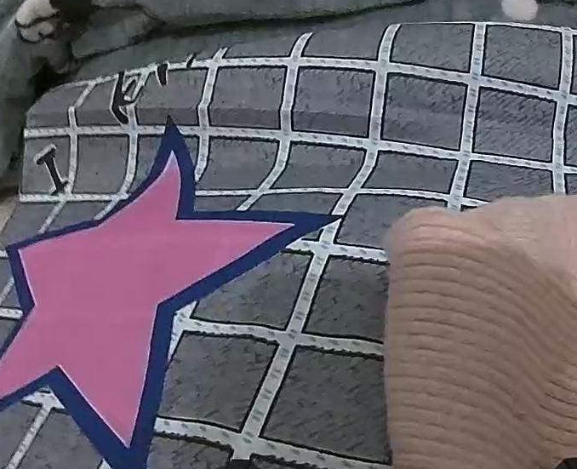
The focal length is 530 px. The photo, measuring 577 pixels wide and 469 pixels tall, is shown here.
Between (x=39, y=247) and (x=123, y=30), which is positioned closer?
(x=39, y=247)

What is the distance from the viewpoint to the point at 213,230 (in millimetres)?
214

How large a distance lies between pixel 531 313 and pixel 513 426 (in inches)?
1.06

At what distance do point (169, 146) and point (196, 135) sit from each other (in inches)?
0.64

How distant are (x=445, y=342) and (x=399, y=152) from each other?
0.465 feet

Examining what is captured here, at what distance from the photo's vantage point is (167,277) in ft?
0.649

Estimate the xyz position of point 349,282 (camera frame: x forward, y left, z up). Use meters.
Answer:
(0.170, -0.020, -0.016)

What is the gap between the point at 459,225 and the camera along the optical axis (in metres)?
0.121

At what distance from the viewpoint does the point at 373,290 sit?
0.540 feet

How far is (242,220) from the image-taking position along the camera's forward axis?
21.3 centimetres

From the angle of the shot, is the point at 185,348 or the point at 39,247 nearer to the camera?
the point at 185,348

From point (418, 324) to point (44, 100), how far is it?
0.920 ft

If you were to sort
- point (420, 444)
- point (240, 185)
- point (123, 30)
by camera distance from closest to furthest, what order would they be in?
point (420, 444) → point (240, 185) → point (123, 30)

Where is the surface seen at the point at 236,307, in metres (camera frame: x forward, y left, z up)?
(0.174, 0.018, -0.024)

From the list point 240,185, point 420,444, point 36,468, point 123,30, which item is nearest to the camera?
point 420,444

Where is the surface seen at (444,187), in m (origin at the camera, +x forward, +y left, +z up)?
(0.203, -0.061, 0.020)

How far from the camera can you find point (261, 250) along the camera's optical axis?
19.4 centimetres

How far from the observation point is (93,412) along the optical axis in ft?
0.516

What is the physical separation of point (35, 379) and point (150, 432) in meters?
0.069

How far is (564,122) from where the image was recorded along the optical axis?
0.700 feet

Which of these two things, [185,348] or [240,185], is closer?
[185,348]

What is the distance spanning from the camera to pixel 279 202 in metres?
0.219

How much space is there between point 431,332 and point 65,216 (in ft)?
0.737
